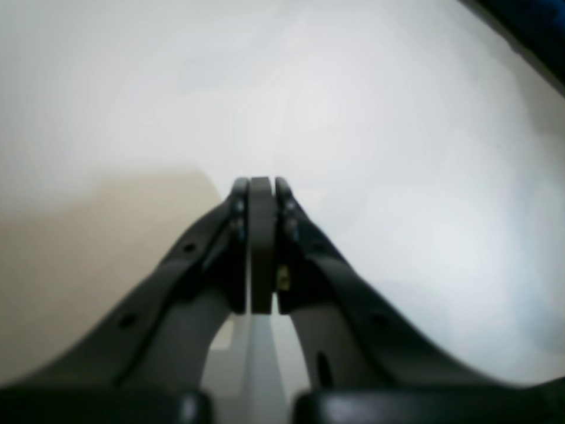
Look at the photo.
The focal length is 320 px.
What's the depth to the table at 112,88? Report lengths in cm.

13.3 cm or so.

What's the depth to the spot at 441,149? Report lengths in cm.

15.0 cm or so.

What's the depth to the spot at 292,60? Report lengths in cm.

14.0 cm or so.

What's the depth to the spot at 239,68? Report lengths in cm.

13.8 cm or so.

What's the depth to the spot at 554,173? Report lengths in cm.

15.7 cm or so.

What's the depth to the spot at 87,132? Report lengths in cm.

13.2 cm or so.

